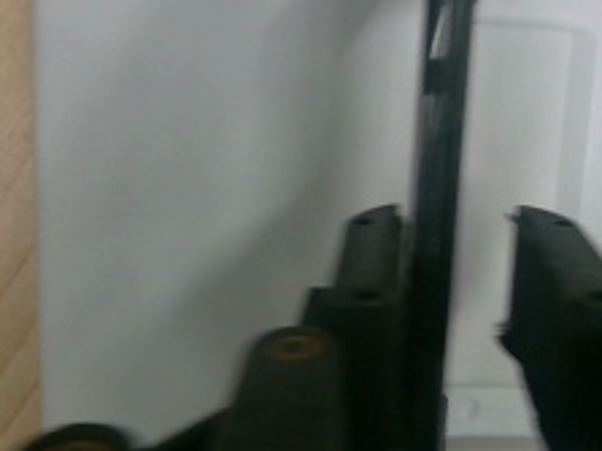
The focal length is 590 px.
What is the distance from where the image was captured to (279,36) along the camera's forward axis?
14.2 centimetres

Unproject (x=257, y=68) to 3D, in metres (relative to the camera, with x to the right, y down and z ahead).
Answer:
(-0.009, -0.037, 0.143)

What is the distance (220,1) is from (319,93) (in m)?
0.03

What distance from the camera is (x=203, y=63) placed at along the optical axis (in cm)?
14.4

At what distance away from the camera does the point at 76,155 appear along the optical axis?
0.15m

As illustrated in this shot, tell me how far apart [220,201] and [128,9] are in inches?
1.93

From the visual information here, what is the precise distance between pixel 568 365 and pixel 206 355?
3.88 inches

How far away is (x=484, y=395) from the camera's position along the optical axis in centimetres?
14.2

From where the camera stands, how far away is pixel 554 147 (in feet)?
0.44

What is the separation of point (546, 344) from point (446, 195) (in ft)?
0.09

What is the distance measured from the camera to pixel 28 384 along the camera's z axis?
0.558 ft

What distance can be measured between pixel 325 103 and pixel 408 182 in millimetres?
28

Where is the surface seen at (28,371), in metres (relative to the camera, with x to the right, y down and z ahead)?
(-0.072, 0.039, 0.170)

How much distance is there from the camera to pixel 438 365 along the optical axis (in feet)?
0.30

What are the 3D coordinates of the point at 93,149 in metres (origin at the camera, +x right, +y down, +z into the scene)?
(-0.047, -0.018, 0.147)

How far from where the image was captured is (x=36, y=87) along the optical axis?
14.7 cm

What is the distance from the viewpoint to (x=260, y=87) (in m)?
0.14

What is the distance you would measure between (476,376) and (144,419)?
8.4 cm
